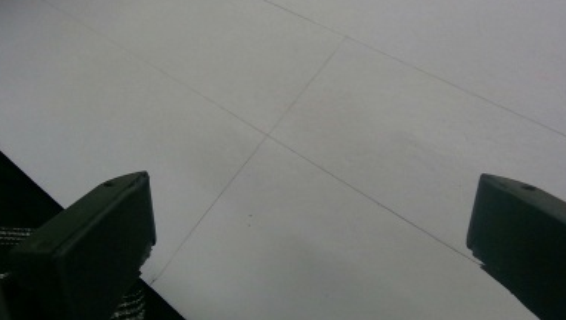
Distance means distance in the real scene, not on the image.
line length the spot at pixel 294,20 to the spot at pixel 371,20 ... 5.5 centimetres
the spot at pixel 178,197 camera distance ... 19.2 centimetres
the spot at pixel 193,151 z distance from camera ... 20.3 centimetres
the spot at pixel 371,20 vs the spot at pixel 559,151 nearer camera ... The spot at pixel 559,151
the spot at pixel 178,197 → the spot at pixel 193,151 length ... 3.1 centimetres
